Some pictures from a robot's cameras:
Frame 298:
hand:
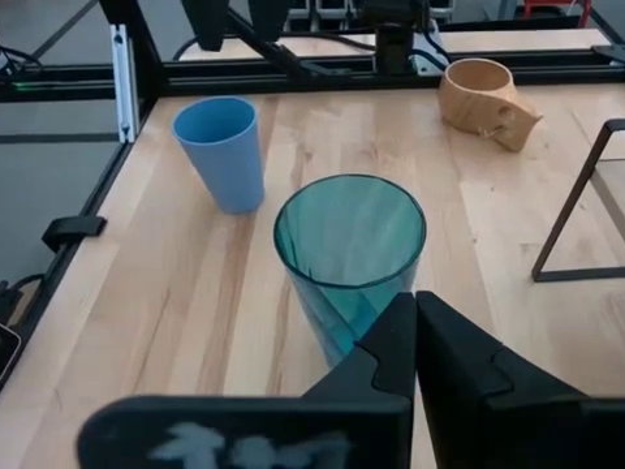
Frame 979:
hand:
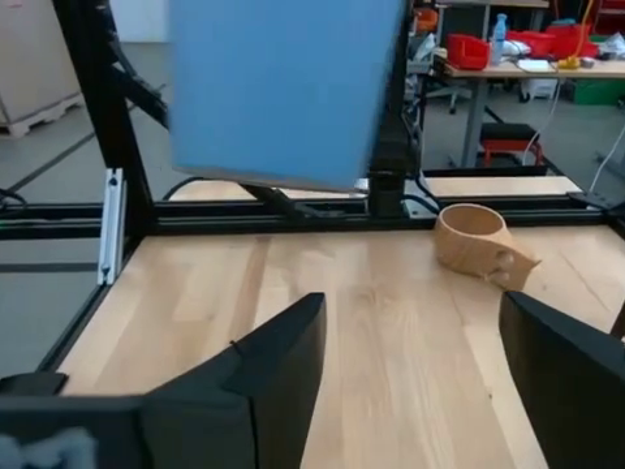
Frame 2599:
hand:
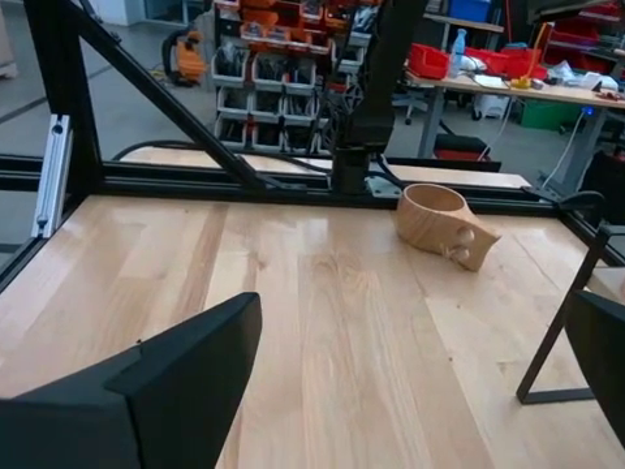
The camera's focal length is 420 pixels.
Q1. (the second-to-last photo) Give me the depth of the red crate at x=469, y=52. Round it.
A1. 83 inches

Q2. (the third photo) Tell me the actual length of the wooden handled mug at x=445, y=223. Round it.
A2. 5 inches

